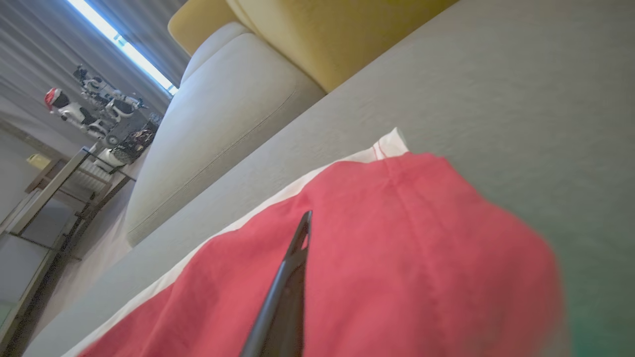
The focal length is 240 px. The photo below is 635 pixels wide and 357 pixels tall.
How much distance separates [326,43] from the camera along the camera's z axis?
1.273ft

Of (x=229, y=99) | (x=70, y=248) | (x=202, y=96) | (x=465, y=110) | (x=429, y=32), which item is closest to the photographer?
(x=465, y=110)

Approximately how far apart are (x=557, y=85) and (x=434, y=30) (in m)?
0.168

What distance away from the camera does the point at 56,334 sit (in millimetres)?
334

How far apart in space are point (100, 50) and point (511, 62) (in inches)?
156.08

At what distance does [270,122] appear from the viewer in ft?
1.561

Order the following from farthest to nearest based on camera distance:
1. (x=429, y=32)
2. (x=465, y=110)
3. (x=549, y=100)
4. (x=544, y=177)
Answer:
(x=429, y=32)
(x=465, y=110)
(x=549, y=100)
(x=544, y=177)

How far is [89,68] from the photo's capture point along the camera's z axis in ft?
8.921

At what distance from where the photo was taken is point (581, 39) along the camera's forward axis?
14.3 centimetres

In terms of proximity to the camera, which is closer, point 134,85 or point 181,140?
point 181,140

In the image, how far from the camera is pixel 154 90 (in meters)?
3.060

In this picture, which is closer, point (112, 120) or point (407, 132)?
point (407, 132)

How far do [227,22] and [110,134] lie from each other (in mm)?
1832

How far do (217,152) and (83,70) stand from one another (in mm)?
3337

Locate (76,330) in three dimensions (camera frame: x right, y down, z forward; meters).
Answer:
(-0.313, 0.171, 0.298)

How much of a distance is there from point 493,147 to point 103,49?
397.4 cm

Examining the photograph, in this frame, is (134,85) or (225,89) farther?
(134,85)

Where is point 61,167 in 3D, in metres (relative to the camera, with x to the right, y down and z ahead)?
(-2.560, -0.308, 2.330)

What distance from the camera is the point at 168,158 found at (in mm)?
560

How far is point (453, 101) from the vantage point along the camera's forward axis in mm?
169

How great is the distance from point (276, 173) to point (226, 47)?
1.154 meters

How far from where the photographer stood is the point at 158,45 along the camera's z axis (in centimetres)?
281.2

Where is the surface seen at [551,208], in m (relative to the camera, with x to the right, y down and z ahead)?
(0.101, 0.005, 0.102)
